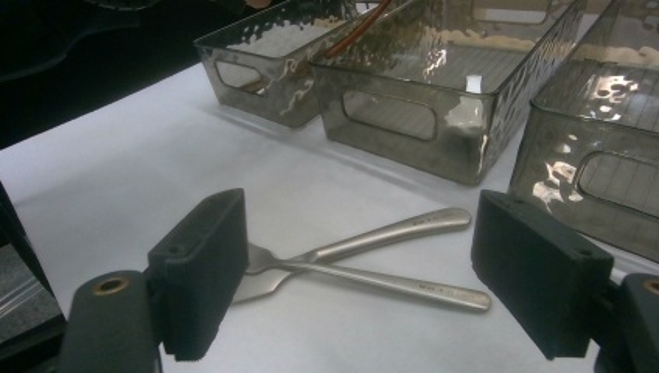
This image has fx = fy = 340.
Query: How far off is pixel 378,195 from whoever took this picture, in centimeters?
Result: approximately 26.1cm
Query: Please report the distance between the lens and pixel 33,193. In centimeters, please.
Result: approximately 34.1cm
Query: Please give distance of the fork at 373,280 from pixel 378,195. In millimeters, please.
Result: approximately 78mm
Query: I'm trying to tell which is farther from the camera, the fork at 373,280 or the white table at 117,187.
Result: the white table
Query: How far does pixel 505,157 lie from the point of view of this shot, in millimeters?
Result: approximately 268mm
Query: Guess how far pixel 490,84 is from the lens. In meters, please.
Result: approximately 0.355m
